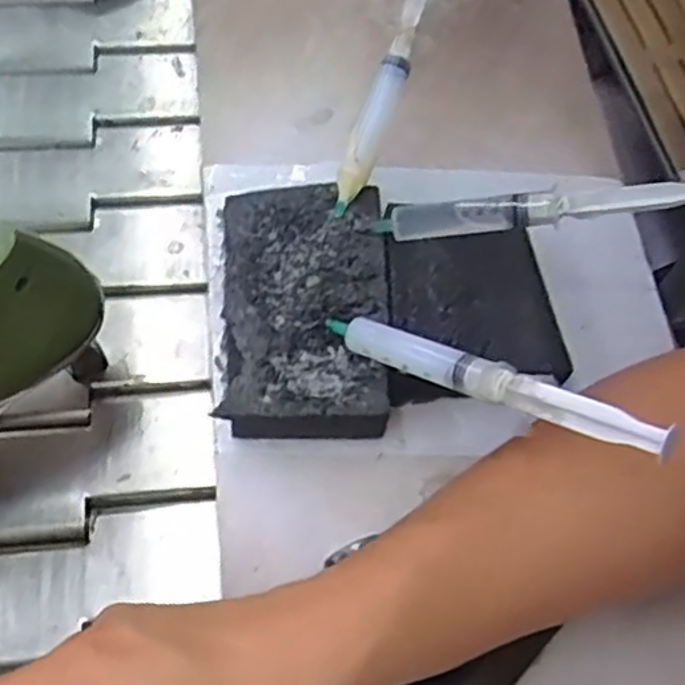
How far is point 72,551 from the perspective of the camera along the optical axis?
1.386 ft

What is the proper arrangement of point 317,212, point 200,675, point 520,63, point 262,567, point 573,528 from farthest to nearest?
point 520,63, point 317,212, point 262,567, point 573,528, point 200,675

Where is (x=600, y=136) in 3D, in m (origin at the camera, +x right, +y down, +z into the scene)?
(0.161, -0.129, 0.501)

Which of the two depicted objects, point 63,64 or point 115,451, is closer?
point 115,451

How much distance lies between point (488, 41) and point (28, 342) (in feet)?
1.109

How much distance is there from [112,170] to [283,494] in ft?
0.837

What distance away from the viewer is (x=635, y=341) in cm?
44.3

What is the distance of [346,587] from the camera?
29.3 cm

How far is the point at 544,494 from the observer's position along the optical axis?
0.316m

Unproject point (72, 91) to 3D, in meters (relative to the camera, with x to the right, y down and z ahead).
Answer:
(-0.182, -0.170, 0.546)

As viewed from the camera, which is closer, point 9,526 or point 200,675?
point 200,675

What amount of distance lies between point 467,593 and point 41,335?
0.219 meters

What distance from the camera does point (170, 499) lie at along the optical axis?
438 mm

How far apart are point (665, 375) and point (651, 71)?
648 mm

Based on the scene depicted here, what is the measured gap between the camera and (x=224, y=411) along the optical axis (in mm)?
366

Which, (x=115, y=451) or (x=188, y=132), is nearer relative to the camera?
(x=115, y=451)

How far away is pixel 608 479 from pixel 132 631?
0.190m

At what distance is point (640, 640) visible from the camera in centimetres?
36.1

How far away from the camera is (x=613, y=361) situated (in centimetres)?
43.9

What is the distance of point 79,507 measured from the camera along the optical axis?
0.432m

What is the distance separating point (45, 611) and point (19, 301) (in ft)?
0.532

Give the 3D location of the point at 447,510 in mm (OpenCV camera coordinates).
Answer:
(41, 65, 313)

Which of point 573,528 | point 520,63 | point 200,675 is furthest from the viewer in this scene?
point 520,63
